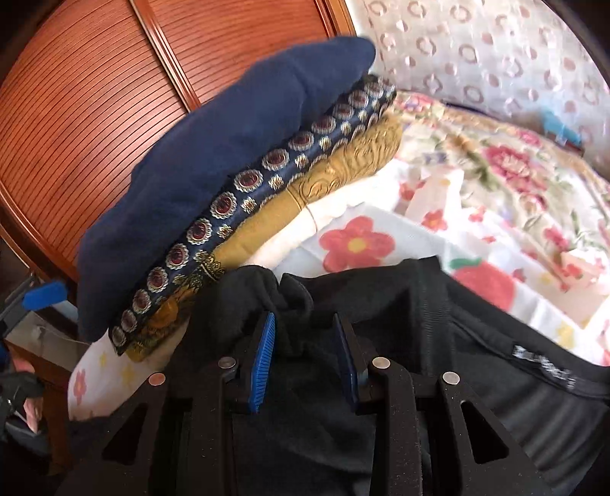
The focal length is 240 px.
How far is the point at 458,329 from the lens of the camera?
11.4 cm

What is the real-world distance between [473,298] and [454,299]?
1.5 centimetres

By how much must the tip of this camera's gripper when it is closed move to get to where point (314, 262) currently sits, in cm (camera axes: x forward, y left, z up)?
(5.3, -0.6, 3.6)

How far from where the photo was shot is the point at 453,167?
51.2 centimetres

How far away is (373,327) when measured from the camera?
12.9 cm

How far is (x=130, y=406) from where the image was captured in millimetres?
47

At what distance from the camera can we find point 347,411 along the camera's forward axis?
10.1 centimetres

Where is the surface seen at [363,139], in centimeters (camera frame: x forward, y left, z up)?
(14.6, -4.1, 8.5)

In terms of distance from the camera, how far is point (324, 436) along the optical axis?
0.307 ft

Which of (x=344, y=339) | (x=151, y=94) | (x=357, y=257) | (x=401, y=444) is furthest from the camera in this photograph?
(x=151, y=94)

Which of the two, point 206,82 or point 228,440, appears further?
point 206,82

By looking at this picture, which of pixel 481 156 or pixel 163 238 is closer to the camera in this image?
pixel 163 238

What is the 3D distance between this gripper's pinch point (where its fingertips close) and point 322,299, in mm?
20

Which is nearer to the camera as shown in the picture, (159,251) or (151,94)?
(159,251)

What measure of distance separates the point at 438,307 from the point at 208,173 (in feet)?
0.48

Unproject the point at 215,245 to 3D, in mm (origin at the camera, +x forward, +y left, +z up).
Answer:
(127, 50, 9)

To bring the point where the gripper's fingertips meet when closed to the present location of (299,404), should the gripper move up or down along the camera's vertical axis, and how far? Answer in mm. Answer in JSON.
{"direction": "down", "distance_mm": 35}

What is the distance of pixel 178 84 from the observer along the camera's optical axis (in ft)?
1.55

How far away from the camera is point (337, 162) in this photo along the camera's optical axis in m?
0.15

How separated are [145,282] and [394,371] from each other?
0.439ft

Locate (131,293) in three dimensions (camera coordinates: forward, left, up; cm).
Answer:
(11.5, 10.5, -2.0)

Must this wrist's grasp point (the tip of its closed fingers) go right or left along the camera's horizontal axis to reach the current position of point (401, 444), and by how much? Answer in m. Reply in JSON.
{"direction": "right", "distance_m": 0.022}

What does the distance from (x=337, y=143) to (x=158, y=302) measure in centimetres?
14.6

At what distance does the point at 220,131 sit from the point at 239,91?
2.8 centimetres

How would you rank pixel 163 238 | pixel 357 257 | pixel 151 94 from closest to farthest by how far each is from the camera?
1. pixel 163 238
2. pixel 357 257
3. pixel 151 94

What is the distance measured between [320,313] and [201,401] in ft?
0.28

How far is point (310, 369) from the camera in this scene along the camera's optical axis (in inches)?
4.66
